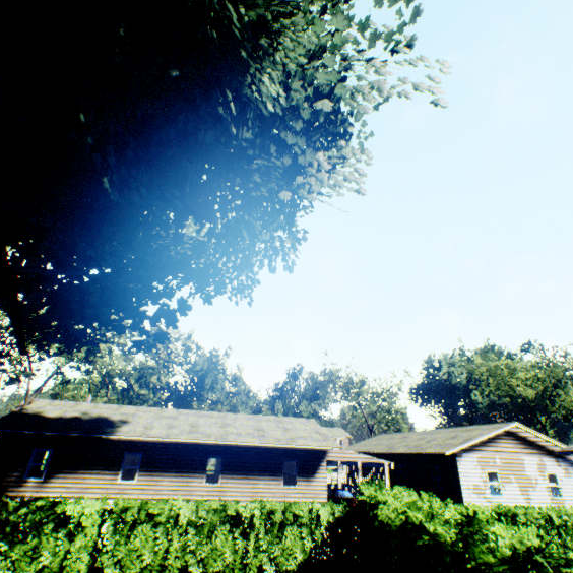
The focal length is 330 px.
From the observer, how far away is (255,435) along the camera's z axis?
22523mm

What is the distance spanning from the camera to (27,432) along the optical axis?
19.0 meters

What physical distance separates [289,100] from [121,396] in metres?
57.7

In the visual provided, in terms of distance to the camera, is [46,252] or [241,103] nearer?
[241,103]

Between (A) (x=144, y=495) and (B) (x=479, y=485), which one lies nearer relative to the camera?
(A) (x=144, y=495)

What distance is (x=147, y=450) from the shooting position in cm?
2086

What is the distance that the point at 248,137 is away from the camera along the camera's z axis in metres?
7.53

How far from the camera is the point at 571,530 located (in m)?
13.8

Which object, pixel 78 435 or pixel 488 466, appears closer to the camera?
pixel 78 435

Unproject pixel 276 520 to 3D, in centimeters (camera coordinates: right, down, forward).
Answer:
(-36, 913, 1282)

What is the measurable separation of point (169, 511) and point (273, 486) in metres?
11.9

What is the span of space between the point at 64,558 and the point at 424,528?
10990mm

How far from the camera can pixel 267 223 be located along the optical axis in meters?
10.4

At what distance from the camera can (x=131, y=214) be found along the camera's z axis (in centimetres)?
833

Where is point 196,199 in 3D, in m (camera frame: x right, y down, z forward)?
(-3.36, -3.29, 12.27)

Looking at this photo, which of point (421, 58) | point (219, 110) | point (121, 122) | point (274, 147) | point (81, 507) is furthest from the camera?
point (81, 507)

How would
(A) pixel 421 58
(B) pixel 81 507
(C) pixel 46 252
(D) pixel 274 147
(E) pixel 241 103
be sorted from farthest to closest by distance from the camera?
1. (C) pixel 46 252
2. (B) pixel 81 507
3. (A) pixel 421 58
4. (D) pixel 274 147
5. (E) pixel 241 103

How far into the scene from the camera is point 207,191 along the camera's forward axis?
1051cm

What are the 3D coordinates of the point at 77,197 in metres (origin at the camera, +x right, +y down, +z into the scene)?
(-4.71, -2.03, 7.46)

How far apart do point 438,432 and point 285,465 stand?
573 inches

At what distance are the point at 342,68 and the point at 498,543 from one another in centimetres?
1135

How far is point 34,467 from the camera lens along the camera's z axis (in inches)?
940

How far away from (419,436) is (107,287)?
3033cm
